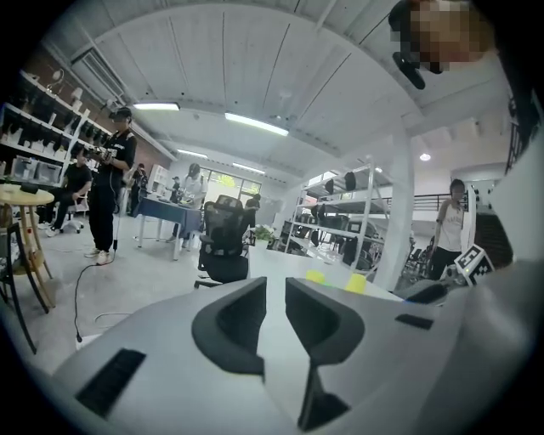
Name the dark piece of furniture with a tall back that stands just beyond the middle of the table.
An office chair
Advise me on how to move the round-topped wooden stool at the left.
Clear anything off its top first, then lift it by the wooden frame and keep it level.
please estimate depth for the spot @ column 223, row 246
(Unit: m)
around 1.35 m
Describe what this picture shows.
A wide-angle view from a gripper over a pale table shows a bright workshop with several people, shelves, desks and long ceiling lights.
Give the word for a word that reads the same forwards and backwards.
Palindrome
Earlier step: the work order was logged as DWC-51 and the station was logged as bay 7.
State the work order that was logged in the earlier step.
The work order was logged as DWC-51.
